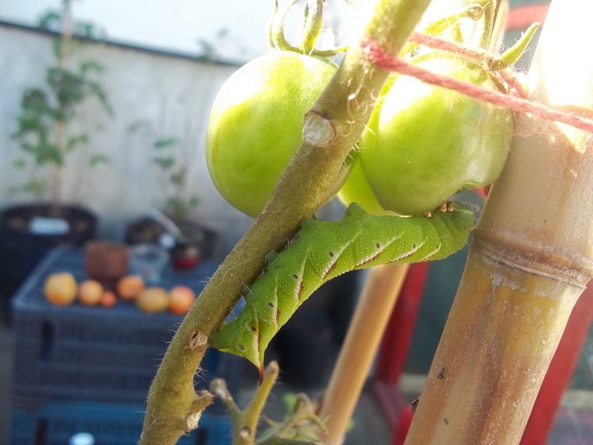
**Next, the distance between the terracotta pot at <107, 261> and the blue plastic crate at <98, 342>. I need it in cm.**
14.7 cm

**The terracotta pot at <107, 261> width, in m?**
0.081 m

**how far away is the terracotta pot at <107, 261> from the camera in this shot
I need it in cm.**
127.9 cm

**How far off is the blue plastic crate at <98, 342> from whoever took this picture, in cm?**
119.9 cm

